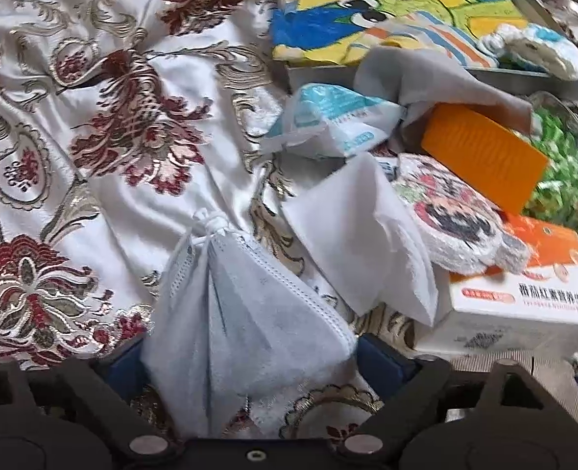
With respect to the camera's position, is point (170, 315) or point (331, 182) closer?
point (170, 315)

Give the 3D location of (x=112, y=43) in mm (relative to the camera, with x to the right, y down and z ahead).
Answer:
(-188, -214, 329)

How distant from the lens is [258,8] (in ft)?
1.40

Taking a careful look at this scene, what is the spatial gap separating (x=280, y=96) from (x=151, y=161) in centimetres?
14.8

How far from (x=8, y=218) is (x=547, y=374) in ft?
1.09

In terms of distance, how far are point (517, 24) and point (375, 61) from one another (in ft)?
1.05

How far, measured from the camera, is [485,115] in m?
0.19

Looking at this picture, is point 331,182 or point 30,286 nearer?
point 30,286

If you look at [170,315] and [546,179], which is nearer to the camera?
[170,315]

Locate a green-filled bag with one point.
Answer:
[576,173]

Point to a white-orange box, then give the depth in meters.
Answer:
(532, 306), 0.153 meters

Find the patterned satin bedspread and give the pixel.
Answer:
(57, 119)

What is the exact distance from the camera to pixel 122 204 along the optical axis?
0.21 m

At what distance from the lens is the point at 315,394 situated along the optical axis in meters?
0.16

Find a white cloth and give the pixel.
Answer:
(356, 247)

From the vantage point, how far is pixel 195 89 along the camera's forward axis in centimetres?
30.6

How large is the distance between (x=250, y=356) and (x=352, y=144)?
15.3 centimetres

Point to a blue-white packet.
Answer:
(331, 119)

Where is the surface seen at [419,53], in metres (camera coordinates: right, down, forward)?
(0.087, -0.119, 0.209)

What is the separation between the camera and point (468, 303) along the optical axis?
15.0cm

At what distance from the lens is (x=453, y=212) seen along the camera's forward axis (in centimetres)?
16.2

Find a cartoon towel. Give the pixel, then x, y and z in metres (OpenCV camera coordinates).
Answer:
(390, 12), at (0.131, -0.277, 0.384)

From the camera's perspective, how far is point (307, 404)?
0.509ft
